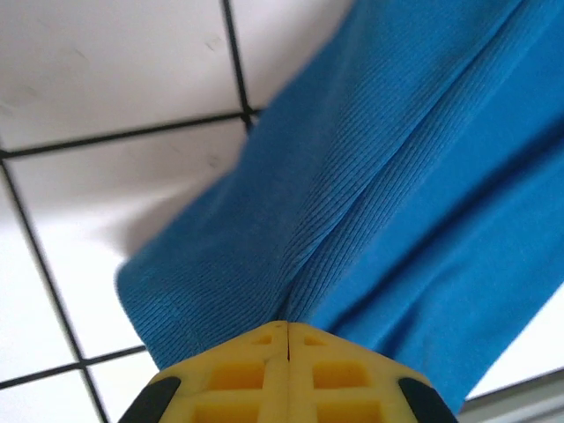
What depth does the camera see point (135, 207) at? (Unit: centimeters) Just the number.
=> 15.2
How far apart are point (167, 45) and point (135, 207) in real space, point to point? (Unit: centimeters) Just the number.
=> 6.8
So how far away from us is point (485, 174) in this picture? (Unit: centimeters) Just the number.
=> 17.5
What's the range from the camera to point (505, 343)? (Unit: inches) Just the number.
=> 8.0
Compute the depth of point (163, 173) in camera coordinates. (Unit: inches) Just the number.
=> 5.9
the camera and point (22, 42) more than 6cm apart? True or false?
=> true
